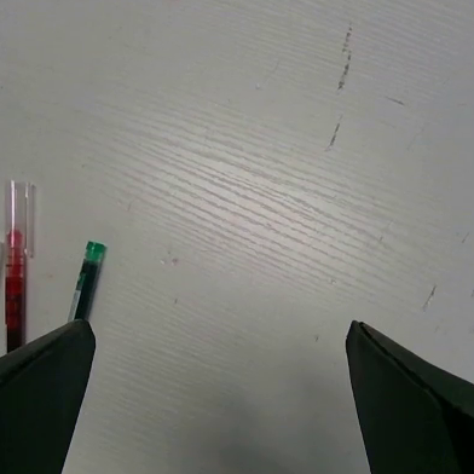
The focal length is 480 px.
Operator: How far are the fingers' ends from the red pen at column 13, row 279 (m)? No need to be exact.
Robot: Estimated at 0.18 m.
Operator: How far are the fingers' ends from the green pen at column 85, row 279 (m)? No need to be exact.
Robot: Estimated at 0.15 m.
